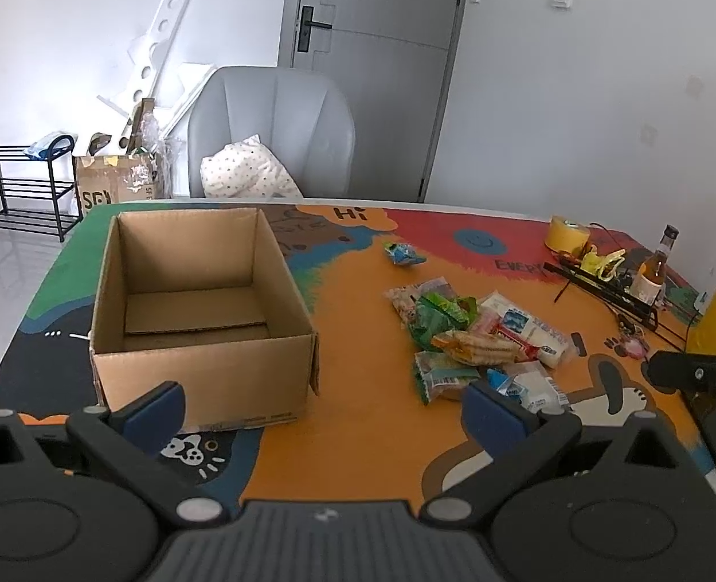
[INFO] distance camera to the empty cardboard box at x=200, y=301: 17.3 inches.
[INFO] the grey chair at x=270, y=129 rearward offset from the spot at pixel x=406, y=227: 18.8 inches.
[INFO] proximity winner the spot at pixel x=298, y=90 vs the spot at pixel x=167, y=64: The spot at pixel x=298, y=90.
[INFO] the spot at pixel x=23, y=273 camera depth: 59.1 inches.
